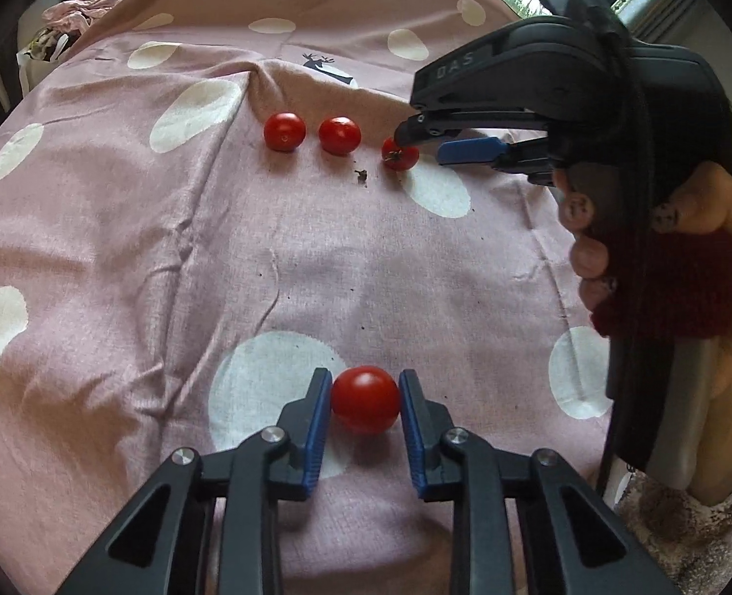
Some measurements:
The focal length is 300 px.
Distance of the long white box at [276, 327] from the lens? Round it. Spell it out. Not found.
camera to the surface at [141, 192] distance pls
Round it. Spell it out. Five inches.
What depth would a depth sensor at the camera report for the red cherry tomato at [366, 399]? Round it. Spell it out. Four inches.
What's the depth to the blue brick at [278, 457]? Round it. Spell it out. Not found.
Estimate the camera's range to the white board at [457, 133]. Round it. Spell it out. White board not found.
